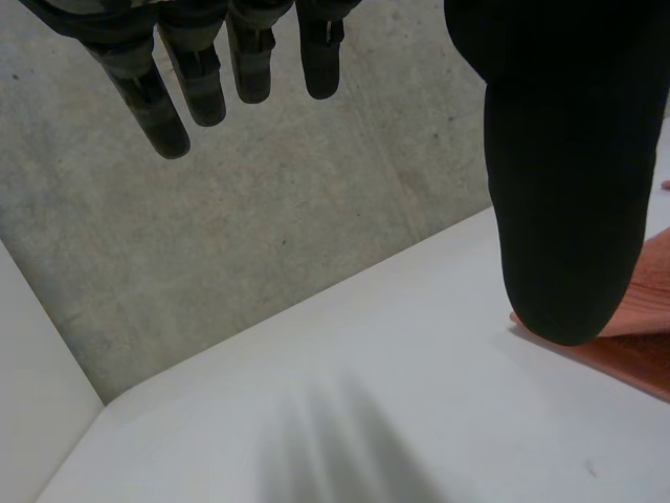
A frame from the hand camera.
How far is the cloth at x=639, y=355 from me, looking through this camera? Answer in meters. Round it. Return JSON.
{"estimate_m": 0.23}
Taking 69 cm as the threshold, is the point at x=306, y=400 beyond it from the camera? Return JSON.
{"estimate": false}
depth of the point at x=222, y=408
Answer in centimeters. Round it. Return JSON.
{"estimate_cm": 41}
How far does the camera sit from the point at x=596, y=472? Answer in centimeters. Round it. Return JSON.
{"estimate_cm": 18}
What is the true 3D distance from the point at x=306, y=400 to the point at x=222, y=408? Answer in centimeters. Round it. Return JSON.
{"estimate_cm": 11}
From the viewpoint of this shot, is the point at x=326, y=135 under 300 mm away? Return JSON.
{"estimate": false}
